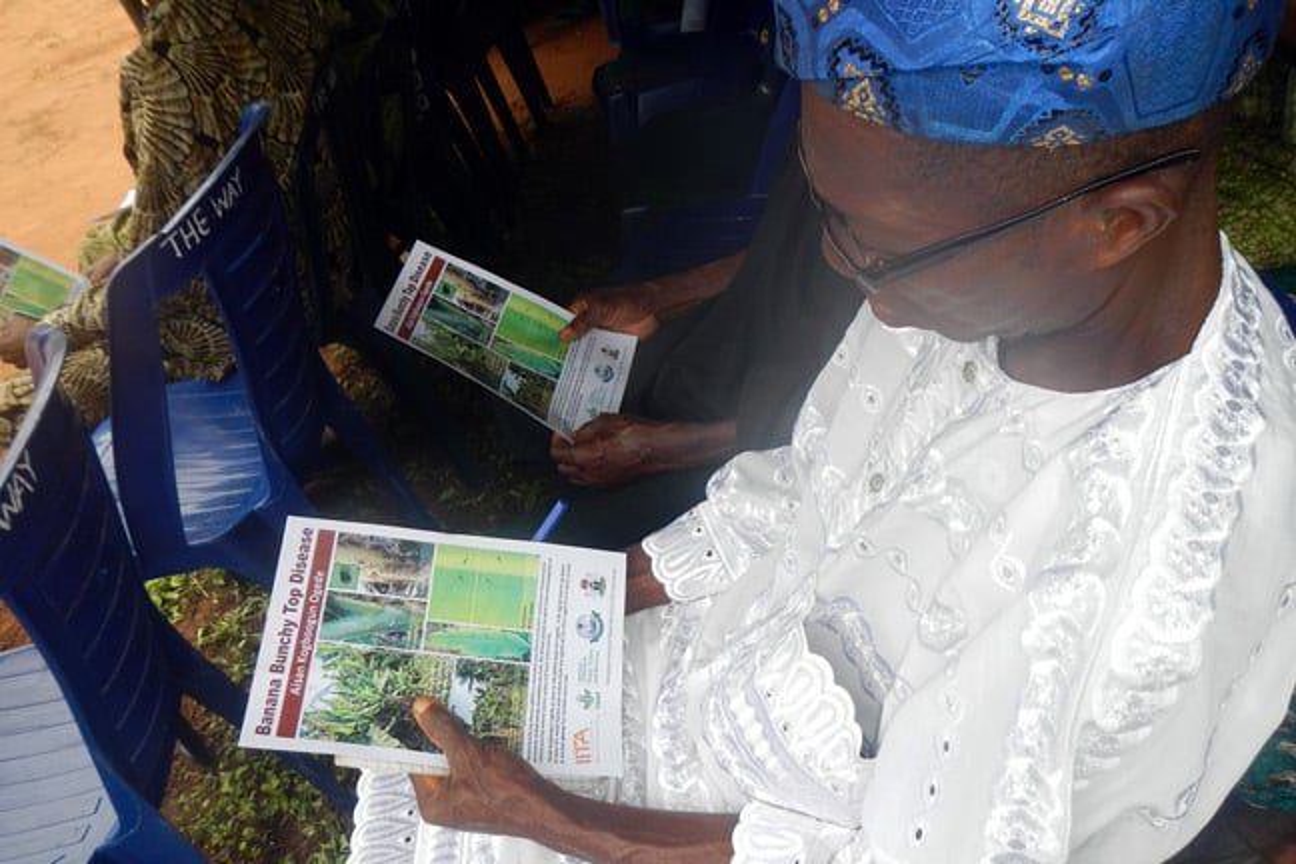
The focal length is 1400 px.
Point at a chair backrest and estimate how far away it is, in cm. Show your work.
Pixel: (245, 299)
Endpoints: (169, 455), (249, 107)
Span in the image = sqrt((249 - 169)^2 + (455 - 107)^2) = 357 px
Real span: about 37.2 cm
Distance = focal length * real span / span in the image = 1400 * 37.2 / 357 = 145.9 cm
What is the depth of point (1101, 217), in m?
0.879
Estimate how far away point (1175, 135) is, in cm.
86.0
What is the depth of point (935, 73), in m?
0.848
